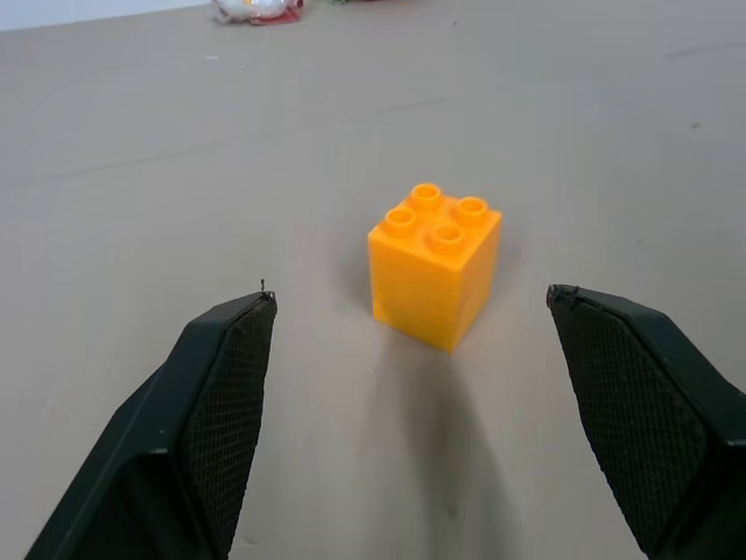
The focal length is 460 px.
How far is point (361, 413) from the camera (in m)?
0.140
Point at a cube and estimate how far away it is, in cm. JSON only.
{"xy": [434, 266], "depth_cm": 13.9}
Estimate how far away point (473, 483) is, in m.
0.122
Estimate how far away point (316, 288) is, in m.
0.180
